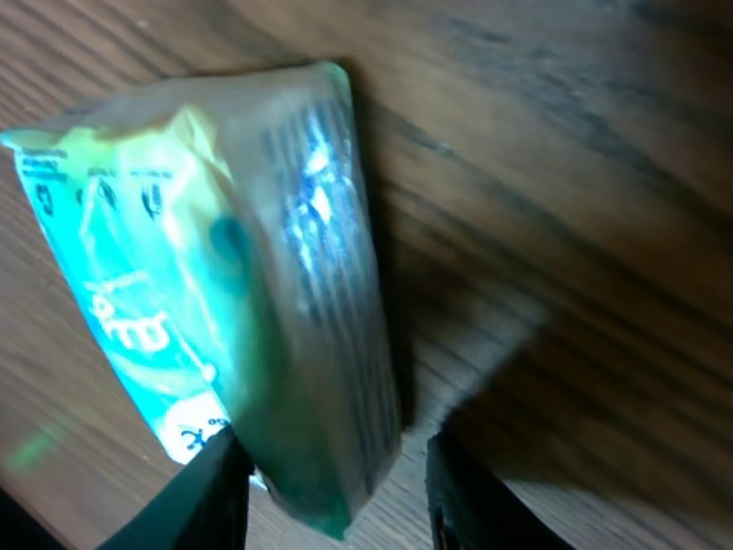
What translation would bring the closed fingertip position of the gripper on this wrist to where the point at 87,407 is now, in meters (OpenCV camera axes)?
(-0.100, 0.014, 0.084)

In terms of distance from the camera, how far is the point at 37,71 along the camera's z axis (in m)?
0.104

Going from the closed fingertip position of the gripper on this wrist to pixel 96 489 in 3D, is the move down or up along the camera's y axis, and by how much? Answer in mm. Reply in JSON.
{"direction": "down", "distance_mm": 63}

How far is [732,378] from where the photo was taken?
6.5cm

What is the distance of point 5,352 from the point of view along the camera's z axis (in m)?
0.197

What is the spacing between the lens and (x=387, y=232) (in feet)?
0.263

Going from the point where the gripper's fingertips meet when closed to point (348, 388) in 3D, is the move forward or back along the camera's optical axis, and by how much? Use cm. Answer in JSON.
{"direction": "back", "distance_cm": 2.0}

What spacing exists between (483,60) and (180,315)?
0.165 feet

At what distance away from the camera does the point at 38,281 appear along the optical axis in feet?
0.497

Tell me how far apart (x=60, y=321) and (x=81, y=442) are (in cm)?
7.2

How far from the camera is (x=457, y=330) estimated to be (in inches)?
3.25

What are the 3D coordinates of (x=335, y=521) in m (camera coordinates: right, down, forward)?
(-0.005, 0.040, 0.080)

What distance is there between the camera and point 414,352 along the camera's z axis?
0.293 feet

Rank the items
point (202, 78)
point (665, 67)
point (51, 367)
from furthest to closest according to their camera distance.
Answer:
point (51, 367), point (202, 78), point (665, 67)

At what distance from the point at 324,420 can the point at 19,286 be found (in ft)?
0.463

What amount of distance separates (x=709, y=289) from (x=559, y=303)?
0.058 ft

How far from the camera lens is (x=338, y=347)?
2.83 inches

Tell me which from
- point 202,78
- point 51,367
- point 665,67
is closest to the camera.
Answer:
point 665,67

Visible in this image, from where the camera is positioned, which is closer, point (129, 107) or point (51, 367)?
point (129, 107)

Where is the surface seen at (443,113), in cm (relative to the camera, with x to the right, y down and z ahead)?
(1.0, -2.2, 6.7)

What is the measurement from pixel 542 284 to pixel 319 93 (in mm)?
41

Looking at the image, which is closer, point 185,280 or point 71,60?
point 185,280

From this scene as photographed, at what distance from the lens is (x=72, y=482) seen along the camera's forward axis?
233 mm

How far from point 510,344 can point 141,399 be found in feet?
0.208

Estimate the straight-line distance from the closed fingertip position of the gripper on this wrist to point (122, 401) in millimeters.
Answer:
102

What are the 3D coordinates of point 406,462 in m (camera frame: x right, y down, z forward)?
(0.008, 0.039, 0.104)
